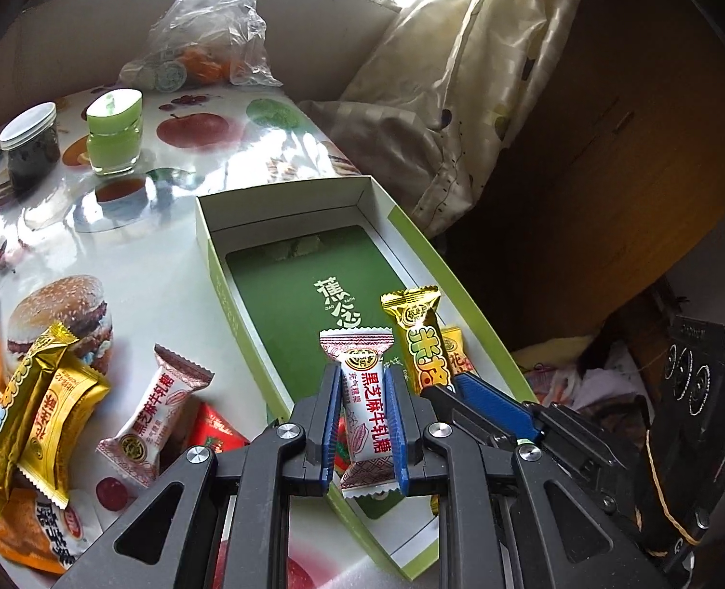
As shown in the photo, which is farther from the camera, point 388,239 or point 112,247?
point 388,239

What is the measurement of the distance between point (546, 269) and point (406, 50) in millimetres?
685

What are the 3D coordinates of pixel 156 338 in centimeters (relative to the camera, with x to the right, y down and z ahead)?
(-11.6, 2.4, 13.7)

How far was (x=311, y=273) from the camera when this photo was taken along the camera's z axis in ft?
0.67

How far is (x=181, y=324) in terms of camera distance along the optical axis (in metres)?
0.15

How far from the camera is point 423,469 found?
0.224 ft

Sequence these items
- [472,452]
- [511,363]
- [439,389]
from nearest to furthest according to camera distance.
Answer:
[472,452] → [439,389] → [511,363]

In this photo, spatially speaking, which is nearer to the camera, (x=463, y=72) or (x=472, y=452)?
(x=472, y=452)

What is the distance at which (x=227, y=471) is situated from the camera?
0.208 ft

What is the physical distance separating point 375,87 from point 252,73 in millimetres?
350

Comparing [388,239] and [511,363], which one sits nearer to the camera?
[511,363]

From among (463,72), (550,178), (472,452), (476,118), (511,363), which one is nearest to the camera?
(472,452)

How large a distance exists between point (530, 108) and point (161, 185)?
0.63m

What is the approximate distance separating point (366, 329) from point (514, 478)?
90mm

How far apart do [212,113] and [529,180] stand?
0.77 meters

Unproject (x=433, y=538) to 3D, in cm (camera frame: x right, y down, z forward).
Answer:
(4.3, 14.6, 13.0)

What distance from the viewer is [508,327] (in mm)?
888

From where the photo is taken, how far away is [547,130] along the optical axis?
1.896 ft

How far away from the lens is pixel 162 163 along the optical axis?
20.1cm

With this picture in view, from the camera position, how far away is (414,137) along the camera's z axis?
51.9cm

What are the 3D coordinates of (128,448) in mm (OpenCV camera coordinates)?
(-105, 69, 88)

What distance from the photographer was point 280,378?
0.16 m

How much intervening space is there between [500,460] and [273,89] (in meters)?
0.48
